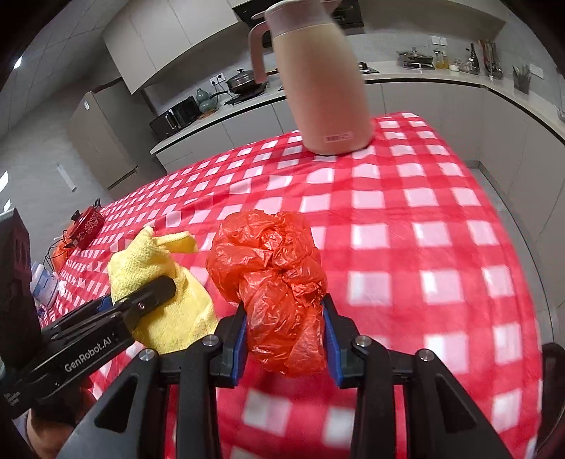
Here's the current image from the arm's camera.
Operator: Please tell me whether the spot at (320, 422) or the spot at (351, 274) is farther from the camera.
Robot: My answer is the spot at (351, 274).
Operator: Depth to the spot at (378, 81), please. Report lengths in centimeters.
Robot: Roughly 103.5 cm.
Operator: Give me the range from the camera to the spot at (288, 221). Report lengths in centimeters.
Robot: Roughly 12.7 cm.
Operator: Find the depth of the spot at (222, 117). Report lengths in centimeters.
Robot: The camera is 144.6 cm from the spot at (222, 117).
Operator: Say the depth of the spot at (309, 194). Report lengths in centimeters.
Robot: 27.0 cm or so.
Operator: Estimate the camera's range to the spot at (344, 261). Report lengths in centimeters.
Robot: 19.1 cm from the camera.
